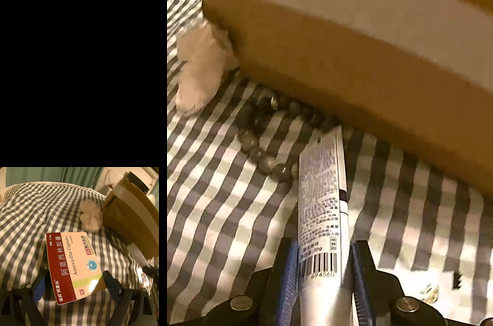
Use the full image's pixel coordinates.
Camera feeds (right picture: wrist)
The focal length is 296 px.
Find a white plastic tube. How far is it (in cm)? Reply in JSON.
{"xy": [324, 219], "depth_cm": 12.5}
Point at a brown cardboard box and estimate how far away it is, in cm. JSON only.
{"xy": [419, 51], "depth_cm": 10.5}
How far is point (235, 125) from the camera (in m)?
0.219
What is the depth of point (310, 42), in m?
0.136
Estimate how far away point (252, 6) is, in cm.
13.6
